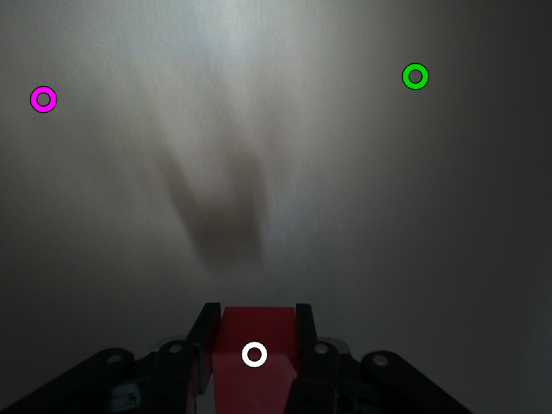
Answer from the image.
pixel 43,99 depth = 0.181 meters
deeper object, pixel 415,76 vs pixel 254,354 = pixel 415,76
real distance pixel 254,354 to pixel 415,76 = 0.180 meters
